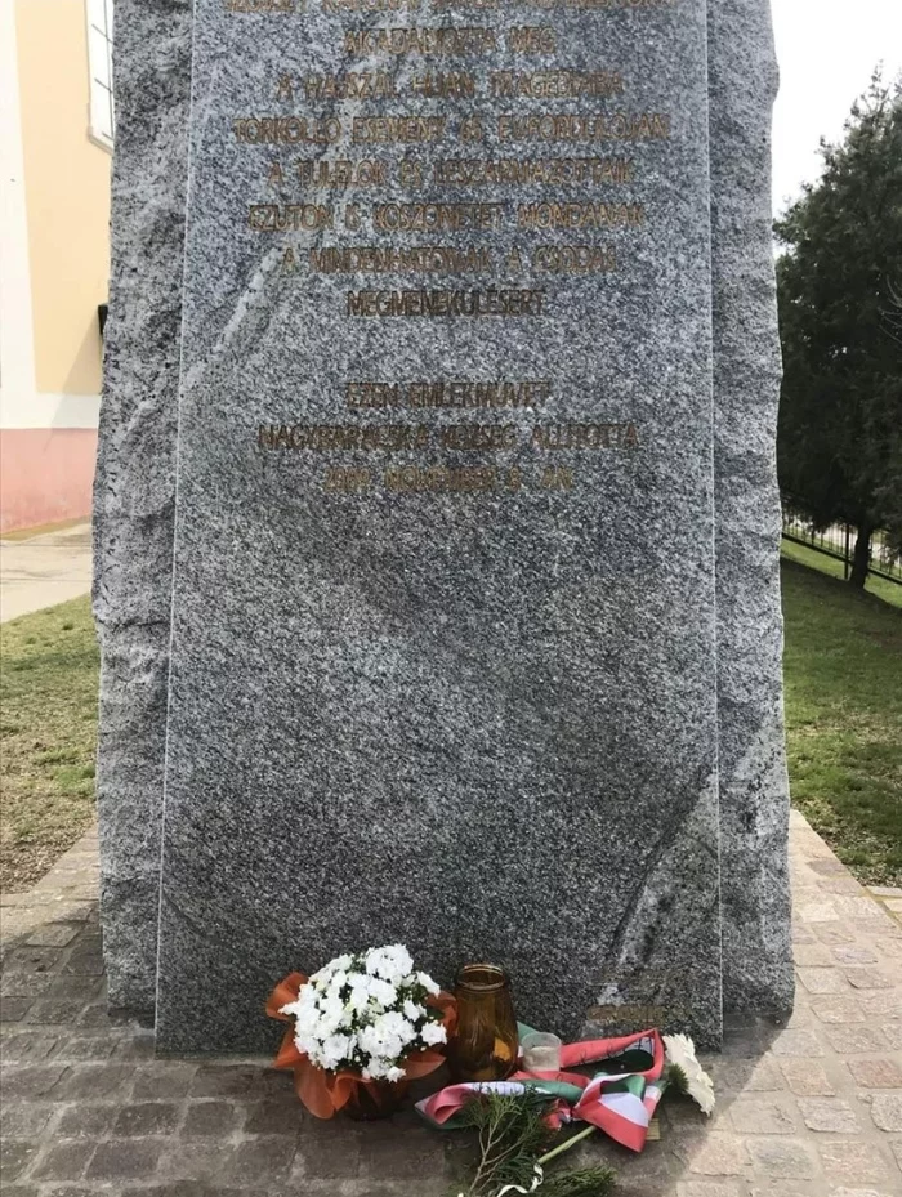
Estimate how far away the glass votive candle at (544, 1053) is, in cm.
266.6
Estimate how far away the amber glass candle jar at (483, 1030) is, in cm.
255.7
